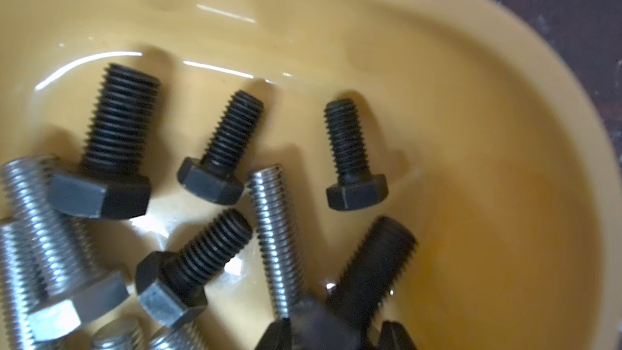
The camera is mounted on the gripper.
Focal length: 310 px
Query: Where is the silver bolt near (87, 288) relative to my fingertips, in my own frame in inches?
Result: left 2.9, up 0.5 and forward 0.2
Query: Tell me how to nudge the arm so it's aiming right at the black bolt near (357, 191). (in inches)
Result: right 0.3 and up 1.4
Query: how far should the hand go to the side and up or down to be in front of the shallow yellow plastic storage box near (506, 318)
(in inches)
Result: right 1.5 and up 1.0
